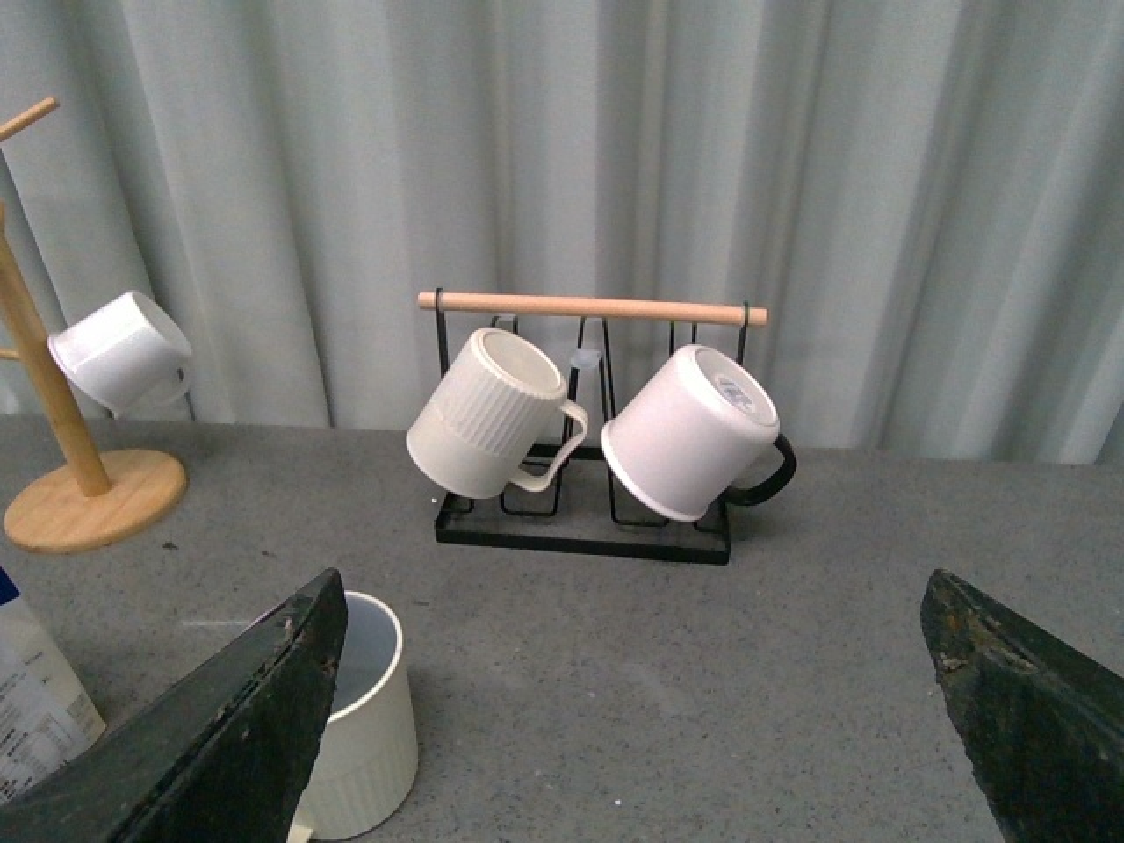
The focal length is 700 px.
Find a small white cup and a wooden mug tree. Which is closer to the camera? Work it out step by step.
Small white cup: at (127, 350), depth ~ 50.7 cm
Wooden mug tree: at (99, 499), depth ~ 57.5 cm
Comparison: 50.7 < 57.5
Closer: small white cup
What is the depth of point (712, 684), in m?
0.427
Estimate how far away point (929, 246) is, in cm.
60.5
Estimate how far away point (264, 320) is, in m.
0.635
